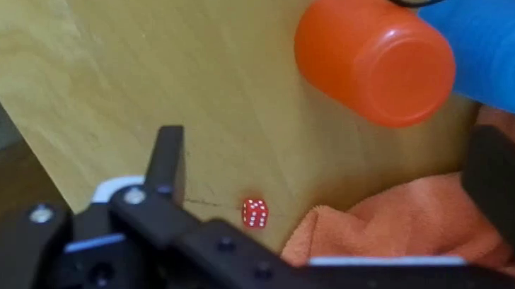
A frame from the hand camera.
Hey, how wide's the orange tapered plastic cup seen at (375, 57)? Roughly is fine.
62 millimetres
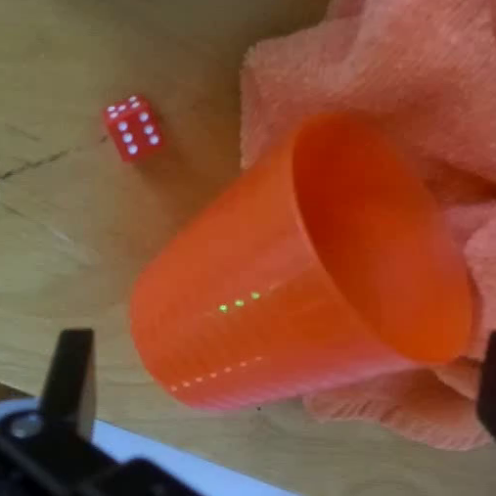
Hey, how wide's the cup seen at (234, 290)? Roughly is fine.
68 millimetres
